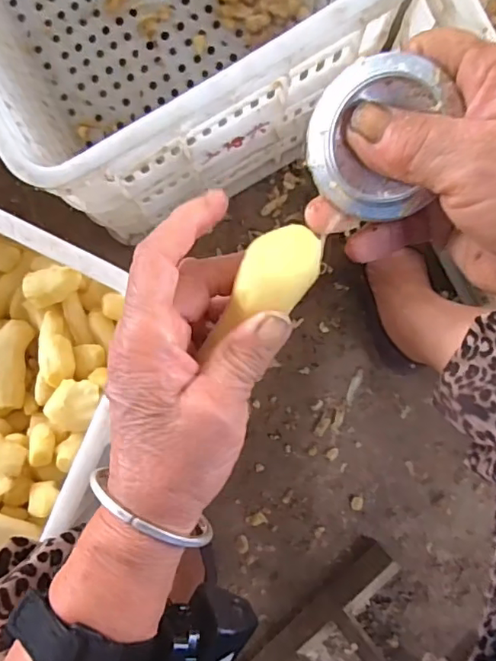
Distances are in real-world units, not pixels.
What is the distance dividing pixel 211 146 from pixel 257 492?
0.42 meters

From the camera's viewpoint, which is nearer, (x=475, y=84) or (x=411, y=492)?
(x=475, y=84)

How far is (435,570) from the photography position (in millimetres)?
700

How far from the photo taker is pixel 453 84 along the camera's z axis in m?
0.24

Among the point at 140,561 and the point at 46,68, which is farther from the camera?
the point at 46,68

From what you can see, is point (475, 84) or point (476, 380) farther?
point (476, 380)

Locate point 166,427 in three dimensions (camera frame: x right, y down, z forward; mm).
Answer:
(-34, 42, 225)

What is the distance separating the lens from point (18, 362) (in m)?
0.51

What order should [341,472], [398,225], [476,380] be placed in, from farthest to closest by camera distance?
1. [341,472]
2. [476,380]
3. [398,225]

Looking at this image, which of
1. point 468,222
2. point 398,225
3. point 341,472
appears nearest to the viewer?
point 468,222

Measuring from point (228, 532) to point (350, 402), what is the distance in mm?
236

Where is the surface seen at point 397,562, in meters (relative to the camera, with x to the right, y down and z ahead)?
(0.198, 0.311, 0.700)

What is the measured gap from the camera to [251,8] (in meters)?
0.69

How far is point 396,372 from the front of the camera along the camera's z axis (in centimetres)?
70.9

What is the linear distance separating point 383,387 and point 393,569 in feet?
0.77

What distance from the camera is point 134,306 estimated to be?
23.6 centimetres

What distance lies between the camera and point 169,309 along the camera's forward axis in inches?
9.59

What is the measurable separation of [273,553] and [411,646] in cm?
22.6

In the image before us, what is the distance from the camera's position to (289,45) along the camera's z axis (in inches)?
16.70

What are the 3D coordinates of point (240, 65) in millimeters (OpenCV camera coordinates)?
(-7, -187, 422)

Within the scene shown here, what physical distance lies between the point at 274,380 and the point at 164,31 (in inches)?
17.43

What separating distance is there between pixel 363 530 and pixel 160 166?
1.660 ft

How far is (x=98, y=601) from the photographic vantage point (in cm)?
22.5
